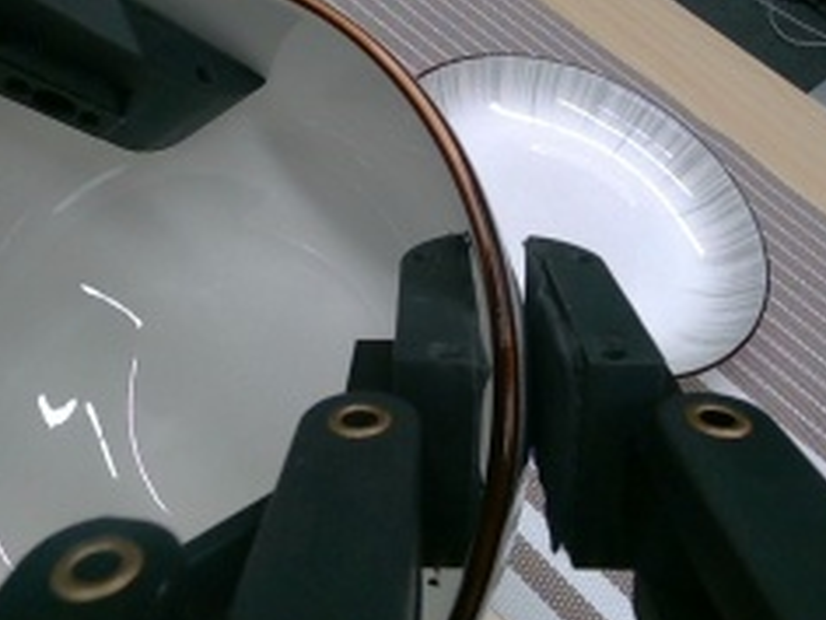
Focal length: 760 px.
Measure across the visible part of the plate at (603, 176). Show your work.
True span ≈ 17.8 cm
Edges: (442, 68), (761, 308)
Span in the image = √((761 − 442)² + (308 − 68)²) = 399 px
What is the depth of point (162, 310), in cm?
13.9
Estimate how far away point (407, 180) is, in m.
0.10
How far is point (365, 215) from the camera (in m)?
0.12
